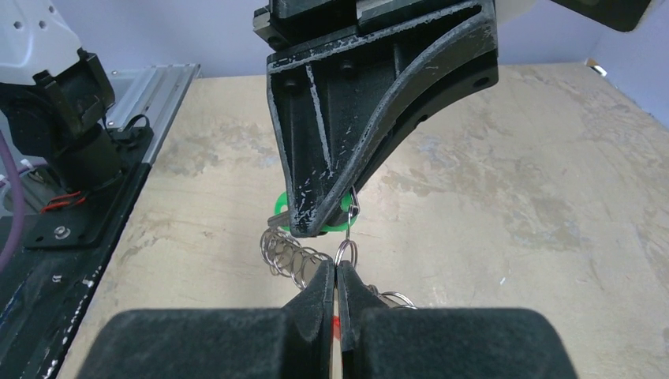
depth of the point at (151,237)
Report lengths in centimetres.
Approximately 35.9 centimeters
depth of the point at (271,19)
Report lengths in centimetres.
Approximately 14.4 centimeters
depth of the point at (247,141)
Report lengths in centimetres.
Approximately 47.0 centimeters
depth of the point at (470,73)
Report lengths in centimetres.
Approximately 15.0 centimeters
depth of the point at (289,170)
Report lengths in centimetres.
Approximately 16.5 centimeters
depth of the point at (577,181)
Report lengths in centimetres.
Approximately 40.8 centimeters
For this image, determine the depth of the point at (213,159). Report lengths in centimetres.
Approximately 44.4 centimeters
